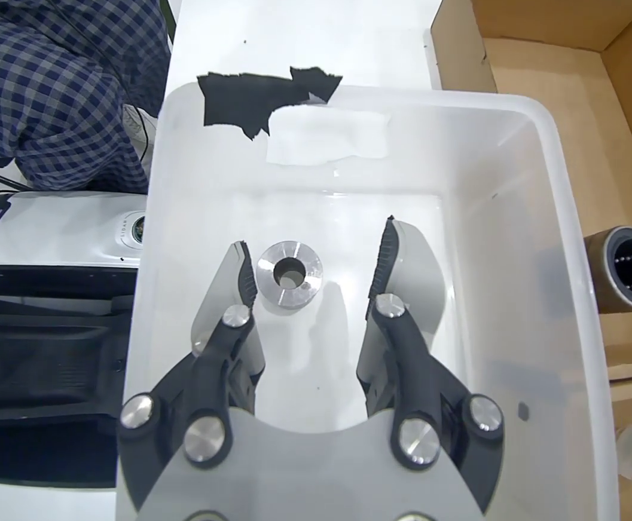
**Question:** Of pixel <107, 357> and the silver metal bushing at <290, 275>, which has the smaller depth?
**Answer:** the silver metal bushing at <290, 275>

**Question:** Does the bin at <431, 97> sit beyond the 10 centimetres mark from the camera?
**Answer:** yes

